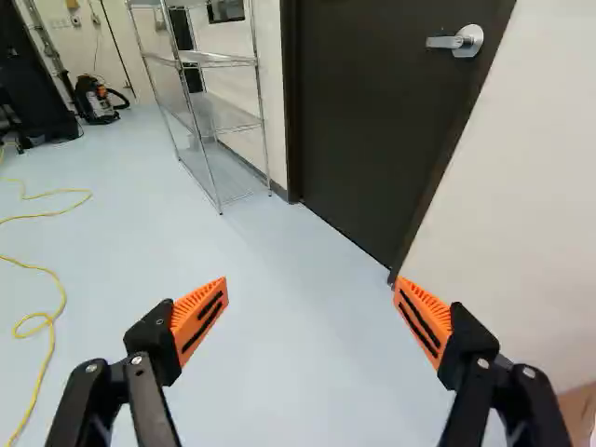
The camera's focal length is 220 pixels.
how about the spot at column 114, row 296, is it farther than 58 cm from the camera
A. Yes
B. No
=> A
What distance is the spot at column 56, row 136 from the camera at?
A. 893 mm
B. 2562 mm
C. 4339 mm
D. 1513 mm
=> B
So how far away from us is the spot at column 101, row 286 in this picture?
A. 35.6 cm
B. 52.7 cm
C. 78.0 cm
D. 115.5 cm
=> D
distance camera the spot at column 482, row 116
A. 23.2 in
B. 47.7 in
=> A
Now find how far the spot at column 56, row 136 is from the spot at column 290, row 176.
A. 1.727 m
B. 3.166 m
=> B
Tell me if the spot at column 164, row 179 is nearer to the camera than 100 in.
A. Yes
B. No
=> A
